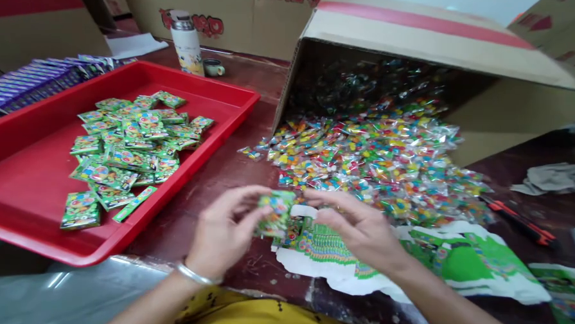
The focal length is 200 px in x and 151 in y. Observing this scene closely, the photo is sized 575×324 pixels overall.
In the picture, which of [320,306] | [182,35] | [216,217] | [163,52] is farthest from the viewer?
[163,52]

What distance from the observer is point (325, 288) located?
32.1cm

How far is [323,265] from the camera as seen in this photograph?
0.326 metres

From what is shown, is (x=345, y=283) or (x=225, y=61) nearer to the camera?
(x=345, y=283)

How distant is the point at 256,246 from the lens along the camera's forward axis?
0.345 m

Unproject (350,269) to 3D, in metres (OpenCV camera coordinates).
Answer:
(0.100, 0.230, 0.321)

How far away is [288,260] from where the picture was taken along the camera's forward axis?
0.331 m

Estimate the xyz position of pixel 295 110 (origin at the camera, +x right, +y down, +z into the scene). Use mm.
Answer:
(20, -184, 566)

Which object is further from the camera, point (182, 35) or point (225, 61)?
point (225, 61)

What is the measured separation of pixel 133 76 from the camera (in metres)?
0.511

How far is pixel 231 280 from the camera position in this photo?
0.992 feet

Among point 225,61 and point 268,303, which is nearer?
point 268,303

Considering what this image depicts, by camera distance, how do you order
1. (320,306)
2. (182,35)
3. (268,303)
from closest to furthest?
1. (268,303)
2. (320,306)
3. (182,35)

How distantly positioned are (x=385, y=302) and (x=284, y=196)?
298 millimetres

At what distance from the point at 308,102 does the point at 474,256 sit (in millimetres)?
585

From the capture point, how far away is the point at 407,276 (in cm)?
22.0

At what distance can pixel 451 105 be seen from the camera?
1.626 ft

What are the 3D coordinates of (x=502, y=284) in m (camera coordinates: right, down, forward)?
(0.359, 0.275, 0.353)

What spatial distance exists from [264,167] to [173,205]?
0.214 meters

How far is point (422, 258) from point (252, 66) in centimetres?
90.1

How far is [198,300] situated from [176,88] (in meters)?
0.676

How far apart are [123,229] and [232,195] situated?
0.579 ft

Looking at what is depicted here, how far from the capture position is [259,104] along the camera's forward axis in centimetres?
60.4
